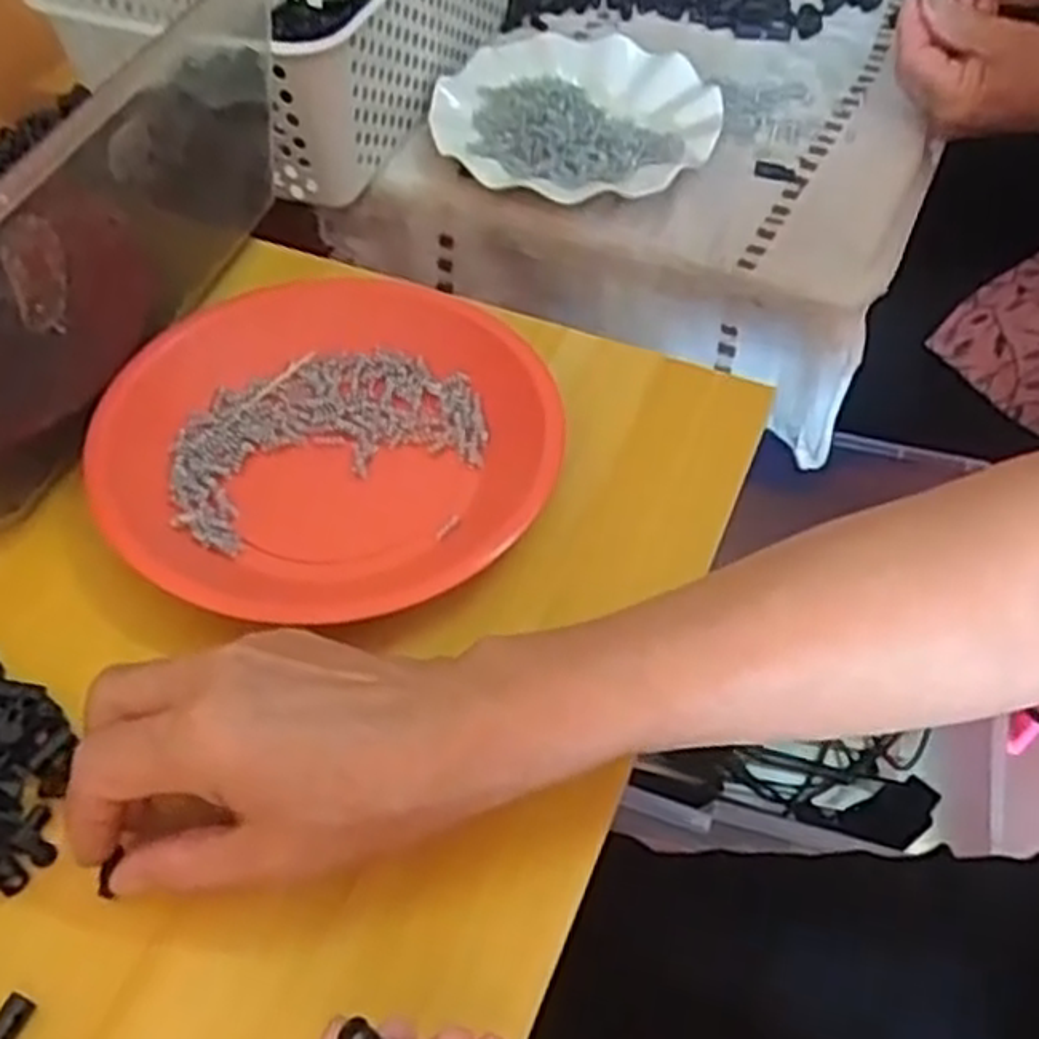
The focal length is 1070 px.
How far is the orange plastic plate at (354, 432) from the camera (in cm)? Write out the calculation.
Endpoints: (82, 453), (563, 450)
Actual size ≈ 21.1 cm
Apparent size = √((563 - 82)² + (453 - 450)²) = 481 px
Depth = focal length · actual size / apparent size = 1070 · 21.1 / 481 = 46.9 cm
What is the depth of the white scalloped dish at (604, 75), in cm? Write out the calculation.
Endpoints: (428, 114), (722, 121)
Actual size ≈ 19.2 cm
Apparent size = √((722 - 428)² + (121 - 114)²) = 294 px
Depth = focal length · actual size / apparent size = 1070 · 19.2 / 294 = 69.9 cm
